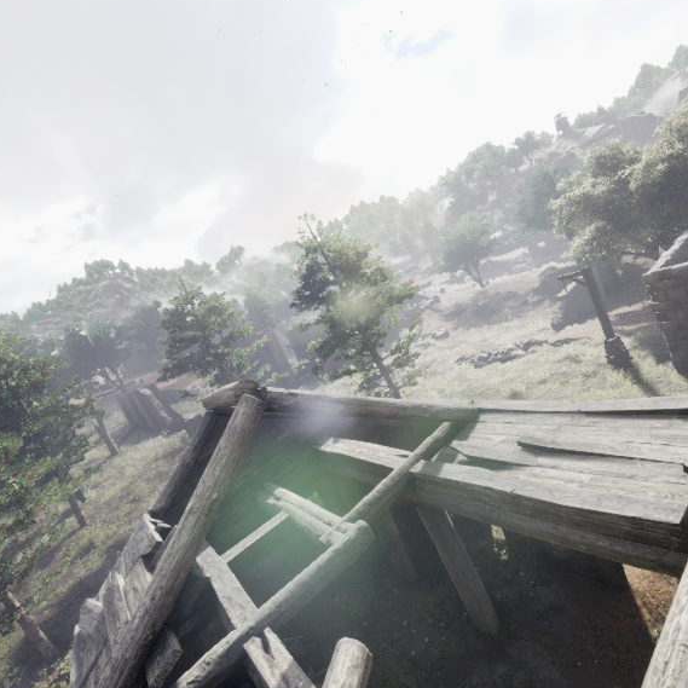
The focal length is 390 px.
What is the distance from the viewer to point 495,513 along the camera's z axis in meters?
6.31

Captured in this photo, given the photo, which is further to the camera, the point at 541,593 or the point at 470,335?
the point at 470,335

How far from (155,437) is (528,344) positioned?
31579mm

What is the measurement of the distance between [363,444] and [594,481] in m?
5.47

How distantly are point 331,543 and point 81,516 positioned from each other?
21.6 meters

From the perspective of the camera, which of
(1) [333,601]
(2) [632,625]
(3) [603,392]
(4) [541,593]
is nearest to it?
(2) [632,625]

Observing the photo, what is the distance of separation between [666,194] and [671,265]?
13734mm

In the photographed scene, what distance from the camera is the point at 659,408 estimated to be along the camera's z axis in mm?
6196

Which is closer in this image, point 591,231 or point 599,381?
point 599,381

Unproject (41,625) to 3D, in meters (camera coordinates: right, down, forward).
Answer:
(-11.03, 10.29, 13.84)

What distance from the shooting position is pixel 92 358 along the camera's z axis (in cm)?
6116

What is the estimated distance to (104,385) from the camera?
7336cm

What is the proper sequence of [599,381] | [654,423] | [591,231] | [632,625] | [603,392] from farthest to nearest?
[591,231]
[599,381]
[603,392]
[632,625]
[654,423]

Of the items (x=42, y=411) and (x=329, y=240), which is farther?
(x=42, y=411)

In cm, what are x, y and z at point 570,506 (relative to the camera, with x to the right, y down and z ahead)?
(300, 216, 513)

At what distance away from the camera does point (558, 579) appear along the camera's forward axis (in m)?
9.46

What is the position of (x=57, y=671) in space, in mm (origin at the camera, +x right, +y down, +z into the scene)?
(-8705, 9964, 11510)

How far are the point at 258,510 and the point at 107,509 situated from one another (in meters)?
17.7

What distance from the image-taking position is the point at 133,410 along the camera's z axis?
40421 millimetres

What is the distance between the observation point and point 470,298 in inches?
1947

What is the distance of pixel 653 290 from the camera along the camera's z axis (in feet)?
49.4

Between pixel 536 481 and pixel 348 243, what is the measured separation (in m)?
14.4

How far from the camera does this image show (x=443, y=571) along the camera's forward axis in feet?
34.9
